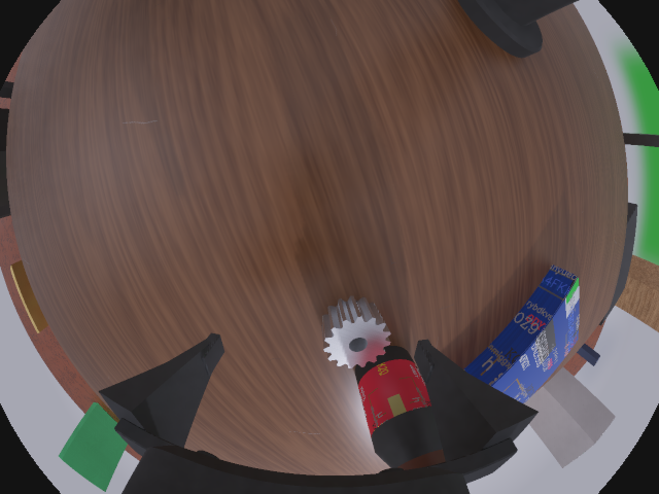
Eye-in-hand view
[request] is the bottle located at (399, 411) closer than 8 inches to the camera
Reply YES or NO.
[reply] YES
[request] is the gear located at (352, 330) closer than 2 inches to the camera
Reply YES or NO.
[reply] NO
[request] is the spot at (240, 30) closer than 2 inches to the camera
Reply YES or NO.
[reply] NO
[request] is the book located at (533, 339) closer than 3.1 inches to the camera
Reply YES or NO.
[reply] NO
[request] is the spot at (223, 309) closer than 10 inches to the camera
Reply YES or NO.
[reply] YES
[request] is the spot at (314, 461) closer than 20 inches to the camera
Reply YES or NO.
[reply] YES
